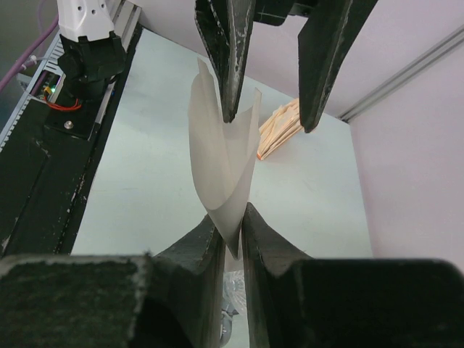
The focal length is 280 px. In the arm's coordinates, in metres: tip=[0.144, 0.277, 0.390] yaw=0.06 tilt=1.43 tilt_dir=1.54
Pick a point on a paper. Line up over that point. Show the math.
Paper: pixel (212, 163)
Spot straight below the gripper: (113, 291)
Gap right in the picture: about -0.025 m, ignoring height (the point only appears right of the landing spot because of the viewpoint)
Gap up in the picture: about 0.004 m
Picture right, in the arm's axes = (cos(yaw), sin(yaw)) = (cos(0.06), sin(0.06)) = (0.998, 0.060)
Picture up, in the arm's axes = (-sin(yaw), cos(yaw)) = (-0.060, 0.998)
Move = gap right * picture right + gap up * picture up = -0.025 * (0.998, 0.060) + 0.004 * (-0.060, 0.998) = (-0.025, 0.002) m
Goal = tip + move = (0.144, 0.277) + (-0.025, 0.002) = (0.119, 0.279) m
Length of the move = sqrt((-0.025)^2 + 0.002^2) = 0.025 m
Lined up already (within 0.02 m)? 0.025 >= 0.02, so no
